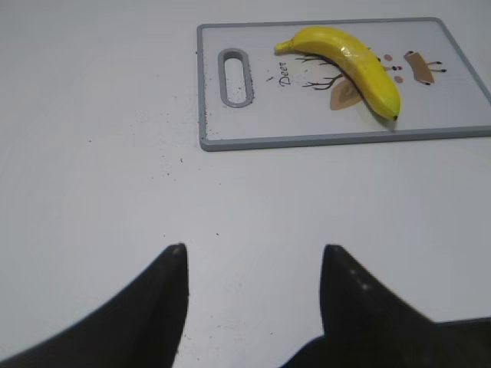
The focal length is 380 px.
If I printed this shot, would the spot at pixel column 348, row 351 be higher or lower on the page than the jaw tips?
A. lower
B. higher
A. lower
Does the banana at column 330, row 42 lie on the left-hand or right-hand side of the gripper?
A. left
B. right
B. right
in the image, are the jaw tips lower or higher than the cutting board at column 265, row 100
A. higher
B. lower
B. lower
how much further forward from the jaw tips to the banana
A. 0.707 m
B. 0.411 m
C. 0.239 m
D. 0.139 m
B. 0.411 m
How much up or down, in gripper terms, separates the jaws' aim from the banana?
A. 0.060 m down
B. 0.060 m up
B. 0.060 m up
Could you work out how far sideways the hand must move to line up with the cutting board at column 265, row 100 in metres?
0.017 m to the right
